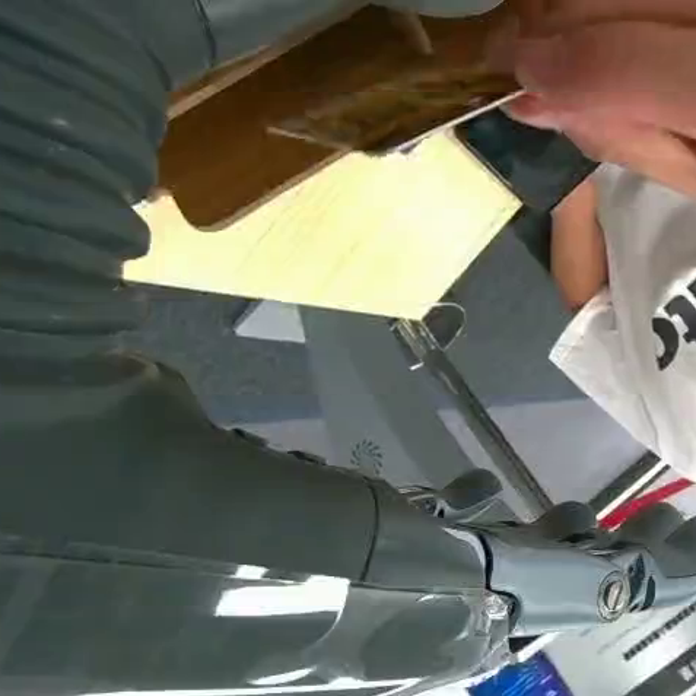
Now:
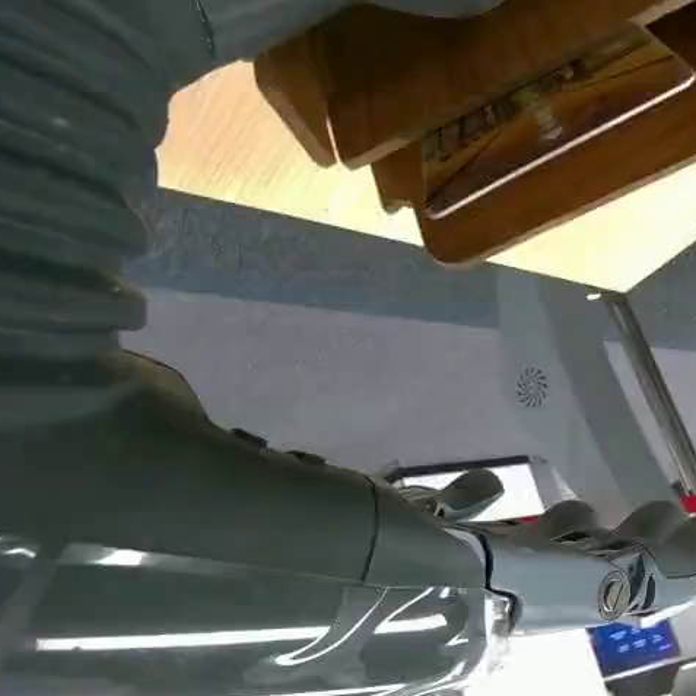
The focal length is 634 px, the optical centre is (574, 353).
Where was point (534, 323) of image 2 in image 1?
[357, 397]
